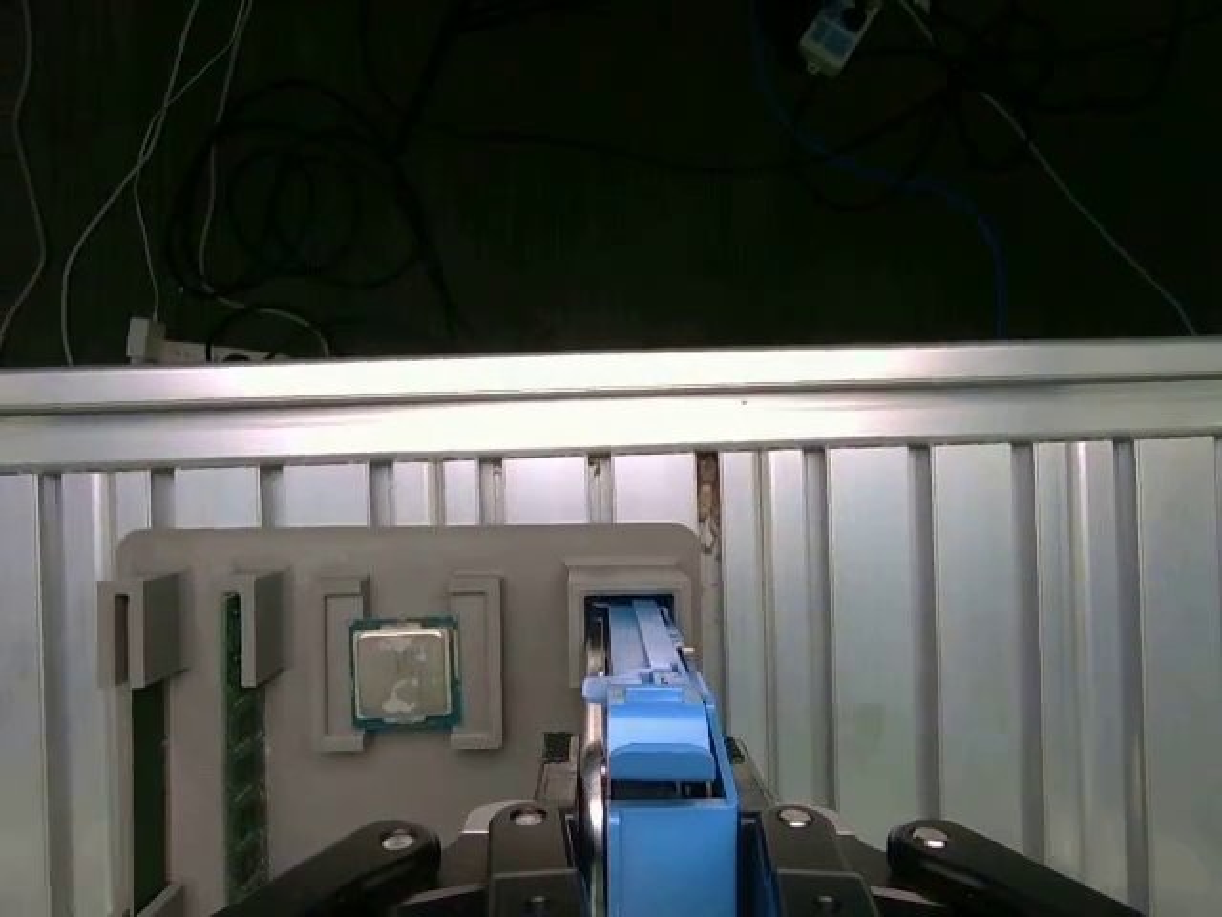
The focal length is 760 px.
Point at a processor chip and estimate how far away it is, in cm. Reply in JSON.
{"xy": [401, 673], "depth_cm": 25.5}
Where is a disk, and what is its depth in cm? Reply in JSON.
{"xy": [659, 763], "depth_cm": 12.2}
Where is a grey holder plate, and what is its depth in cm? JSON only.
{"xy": [516, 558], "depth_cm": 27.0}
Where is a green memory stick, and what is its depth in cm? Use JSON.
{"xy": [239, 763], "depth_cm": 24.8}
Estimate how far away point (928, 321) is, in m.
1.131
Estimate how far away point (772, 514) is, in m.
0.281
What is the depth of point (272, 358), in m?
1.084
